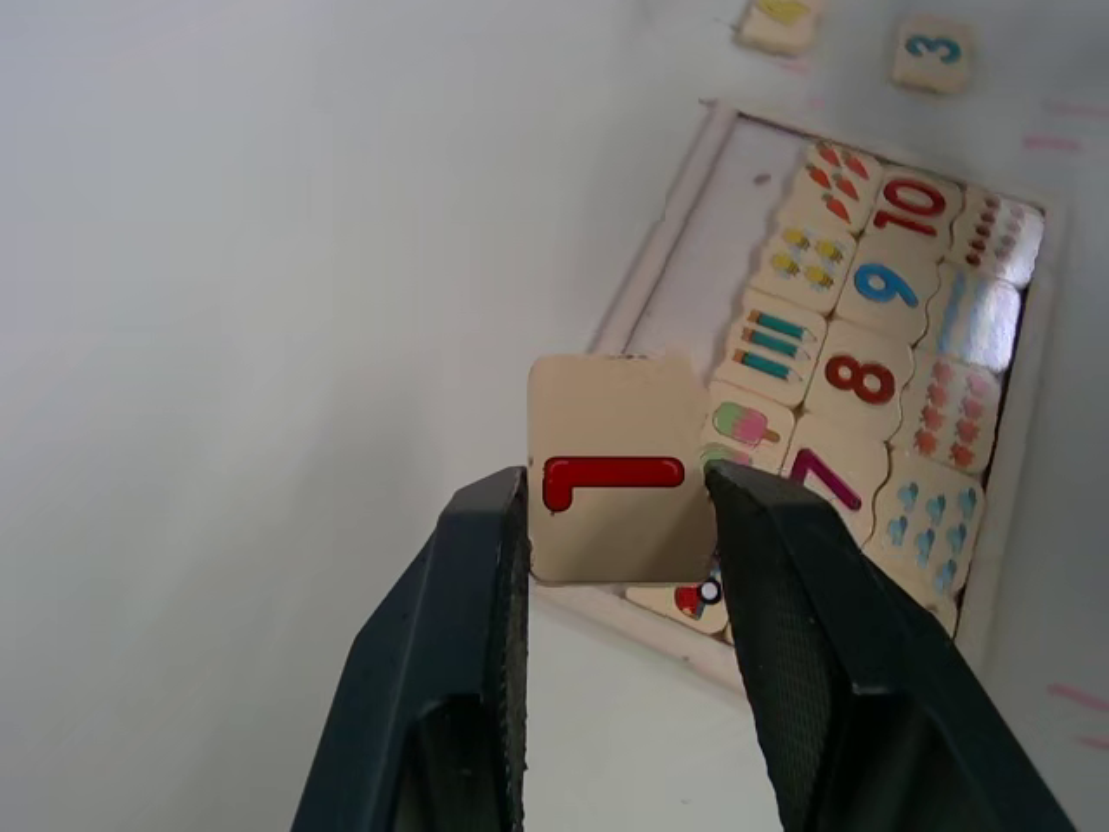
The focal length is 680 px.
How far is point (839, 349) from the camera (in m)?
0.209
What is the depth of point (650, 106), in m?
0.259
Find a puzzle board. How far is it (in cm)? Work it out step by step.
Position in the image: (853, 290)
Edges: (614, 306), (1024, 436)
Size in pixels = sqrt((1024 - 614)^2 + (436 - 306)^2) = 430 px
Real size: about 12.9 cm
Depth = focal length * real size / size in pixels = 680 * 12.9 / 430 = 20.4 cm
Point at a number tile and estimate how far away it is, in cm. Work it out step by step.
Position in the image: (863, 368)
Edges: (817, 366), (899, 393)
Size in pixels = sqrt((899 - 817)^2 + (393 - 366)^2) = 86 px
Real size: about 2.5 cm
Depth = focal length * real size / size in pixels = 680 * 2.5 / 86 = 19.8 cm
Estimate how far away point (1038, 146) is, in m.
0.250
